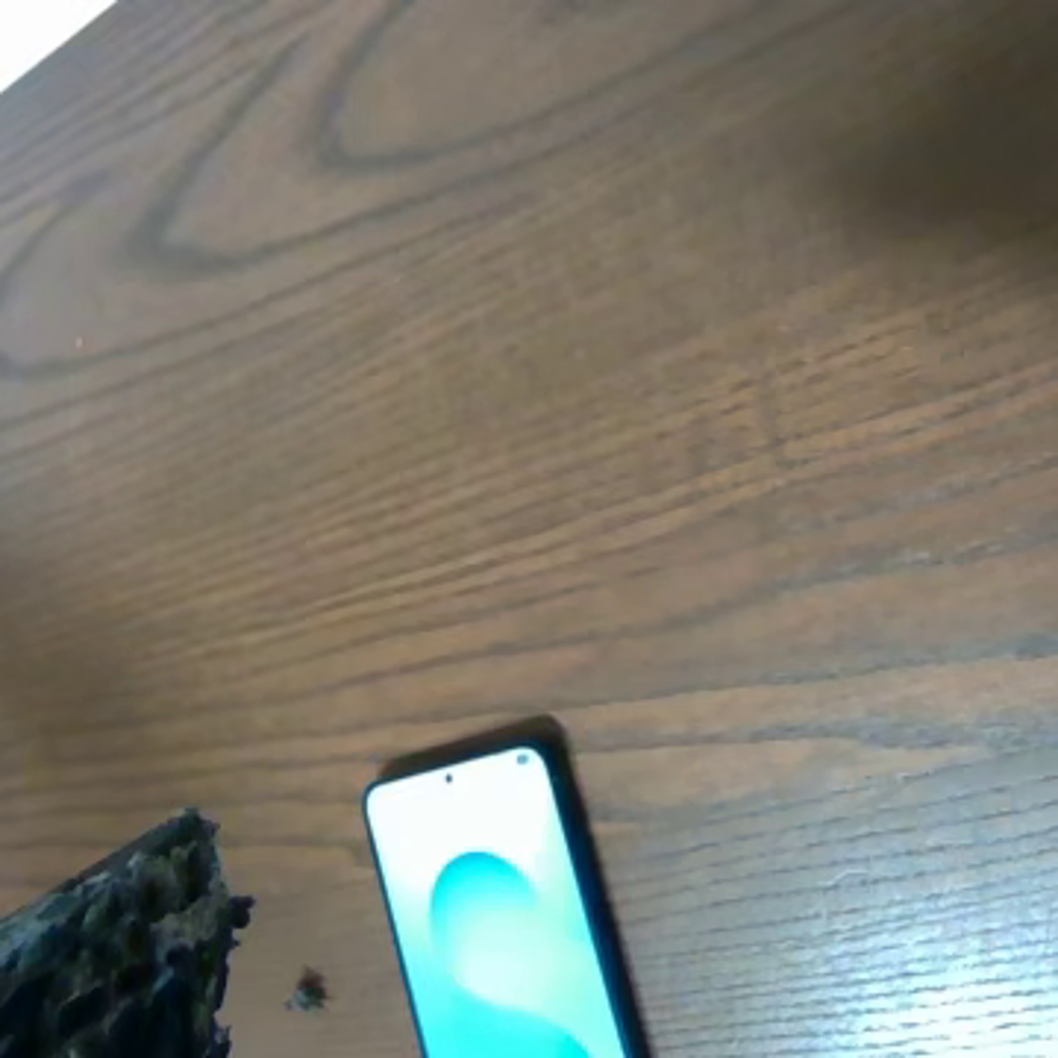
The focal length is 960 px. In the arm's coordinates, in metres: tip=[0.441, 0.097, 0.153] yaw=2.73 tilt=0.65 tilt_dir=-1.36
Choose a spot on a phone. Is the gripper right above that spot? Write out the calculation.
Phone: at (509, 950)
Spot straight below the gripper: (936, 714)
Offset right in the image ~ -0.124 m
Offset up in the image ~ -0.076 m
Image right, in the arm's axes = (cos(yaw), sin(yaw)) = (cos(2.73), sin(2.73)) = (-0.916, 0.400)
Image up, in the arm's axes = (-sin(yaw), cos(yaw)) = (-0.400, -0.916)
Move = offset right * image right + offset up * image up = -0.124 * (-0.916, 0.400) + (-0.076) * (-0.400, -0.916) = (0.144, 0.020) m
Target = tip + move = (0.441, 0.097) + (0.144, 0.020) = (0.585, 0.117) m
Distance to move = sqrt(0.144**2 + 0.020**2) = 0.145 m
Lined up (within 0.02 m)? 0.145 >= 0.02, so no
